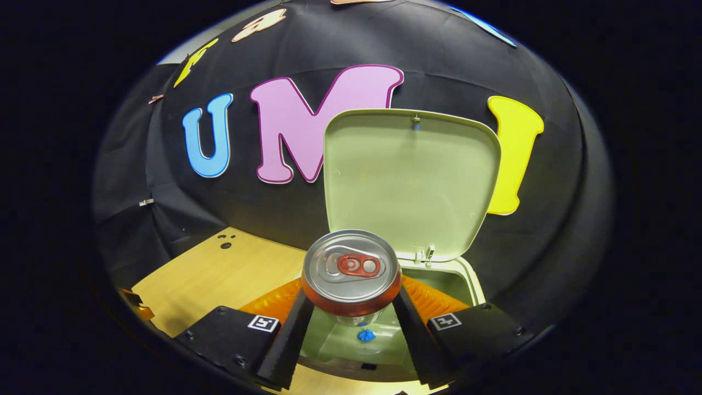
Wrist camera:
In this picture, how far from the camera is the spot at (x=337, y=288) in centimetres?
roughly 8.2 cm
If I'm looking through this camera, how far away is the spot at (x=334, y=183) in centimetres?
roughly 19.6 cm
Does the gap between the lens and the spot at (x=485, y=136) exceed 20 cm?
no
Report the point-to-point distance between the spot at (x=424, y=219) and the spot at (x=485, y=136). (in centimetres)
roughly 12.3 cm
